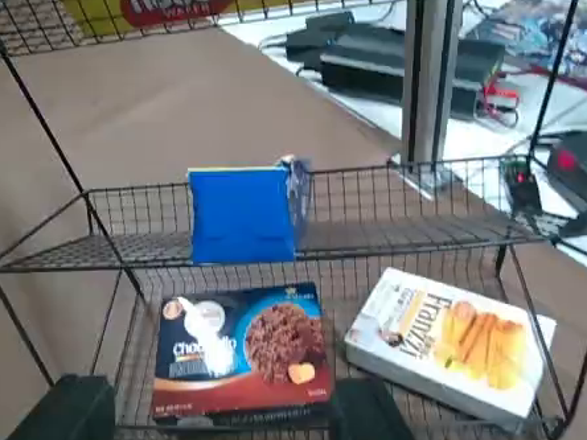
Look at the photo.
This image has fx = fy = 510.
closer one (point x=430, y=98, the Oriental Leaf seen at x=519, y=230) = Not in the image
cream-orange flat box (x, y) = x=450, y=345
depth of point x=336, y=143 (millimeters) = 738
